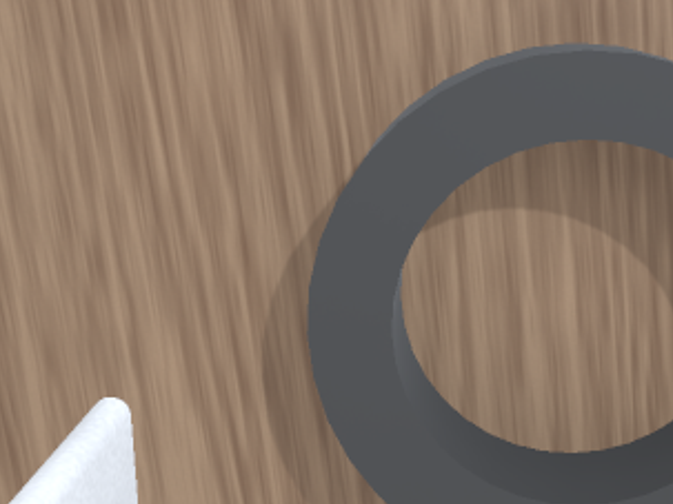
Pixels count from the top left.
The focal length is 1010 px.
how far behind the spot at (558, 81), depth-wise, is the spot at (509, 220) in cm? Digits only. -> 3
Compute the depth of the spot at (616, 396) in camera coordinates. Use cm. Digits only. -> 22
Range to the spot at (283, 447) in cm? Digits only. -> 24
Tell me how far into the scene the spot at (9, 18) sits, measured from the camera. Use cm. Digits only. -> 22
What is the true 3D distance from the spot at (558, 81) to the spot at (283, 447) in cm? Digits only. -> 11
So how far is the spot at (509, 220) from the spot at (616, 396) in cm? Digits only. -> 5
